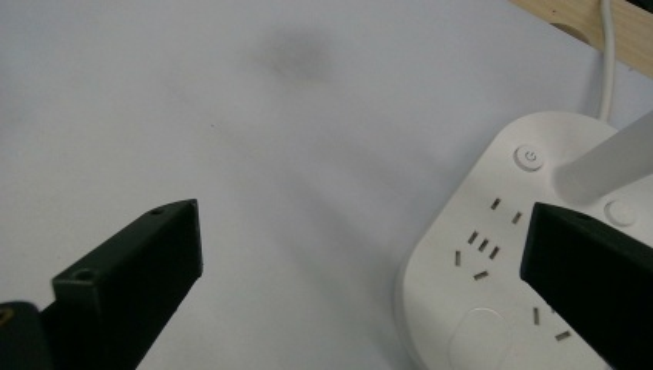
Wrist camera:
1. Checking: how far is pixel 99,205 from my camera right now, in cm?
22.1cm.
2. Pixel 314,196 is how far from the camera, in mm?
217mm.
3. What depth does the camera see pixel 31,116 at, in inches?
9.9in.
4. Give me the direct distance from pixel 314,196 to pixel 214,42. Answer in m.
0.158m.
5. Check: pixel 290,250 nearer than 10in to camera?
Yes.
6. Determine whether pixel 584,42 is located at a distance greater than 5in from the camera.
Yes.
